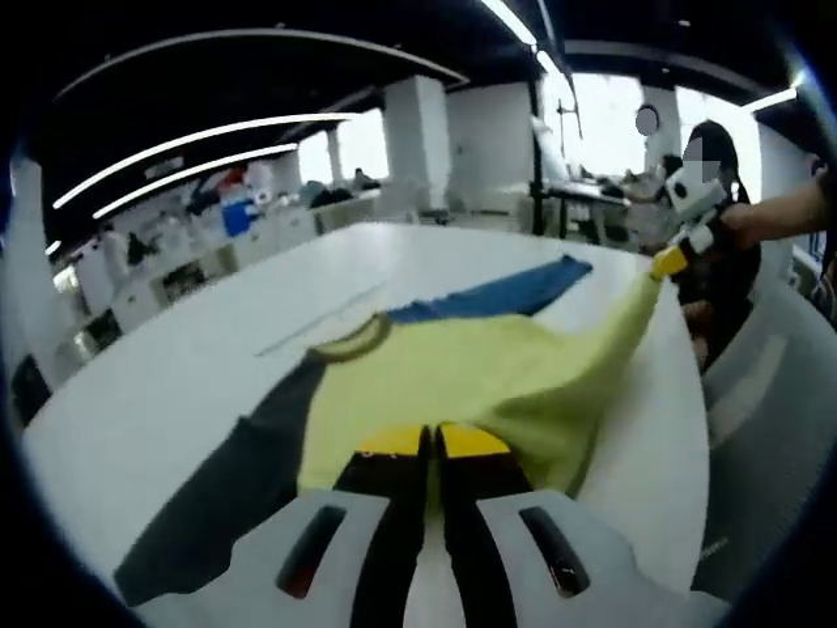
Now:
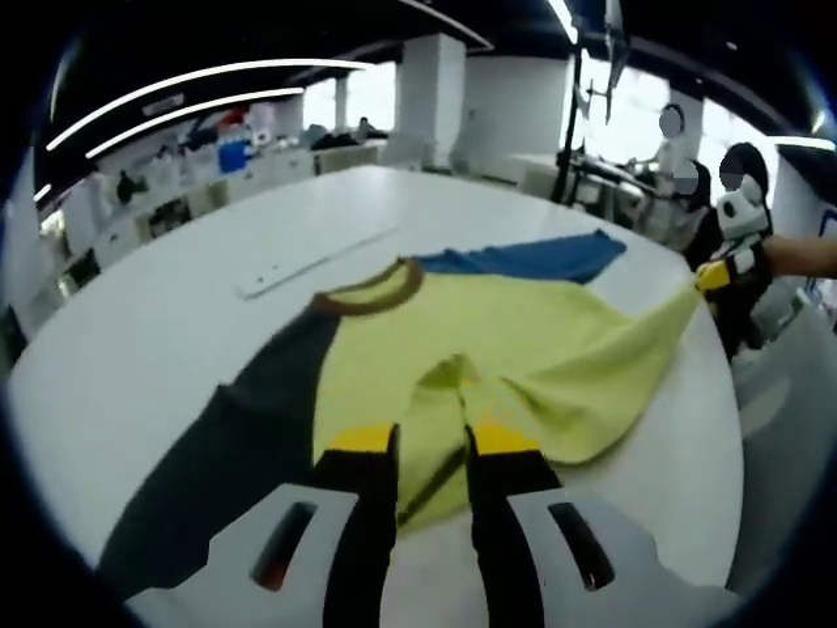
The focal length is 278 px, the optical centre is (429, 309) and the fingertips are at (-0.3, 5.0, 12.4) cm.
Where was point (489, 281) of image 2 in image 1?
[442, 326]
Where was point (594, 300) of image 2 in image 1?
[538, 329]
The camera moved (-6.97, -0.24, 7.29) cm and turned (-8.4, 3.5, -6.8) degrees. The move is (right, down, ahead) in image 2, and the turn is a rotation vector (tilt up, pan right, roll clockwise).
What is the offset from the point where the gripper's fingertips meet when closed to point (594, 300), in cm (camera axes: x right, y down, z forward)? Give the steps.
In image 1: (538, 329)
Lens distortion: too large to triangulate
Depth by eye ≈ 28.7 cm
Right of the camera ≈ 19.6 cm
Down from the camera ≈ -1.1 cm
Offset = (right, down, depth) − fingertips = (19.6, -1.1, 28.7) − (-0.3, 5.0, 12.4) = (19.9, -6.1, 16.3) cm
Between the fingers? no
